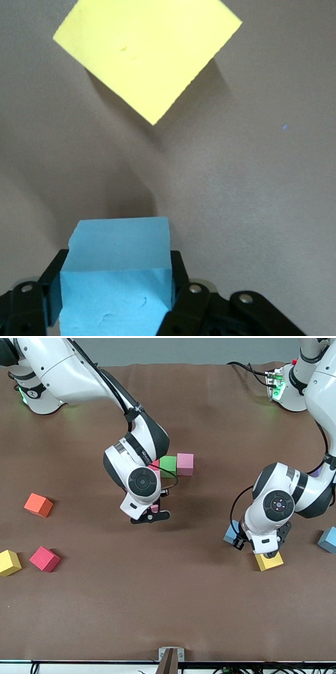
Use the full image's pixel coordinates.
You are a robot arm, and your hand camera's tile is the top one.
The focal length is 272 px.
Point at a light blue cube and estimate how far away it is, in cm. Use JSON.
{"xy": [117, 280], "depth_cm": 12.8}
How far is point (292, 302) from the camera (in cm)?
21.2
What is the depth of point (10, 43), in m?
0.18
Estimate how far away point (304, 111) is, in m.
0.18
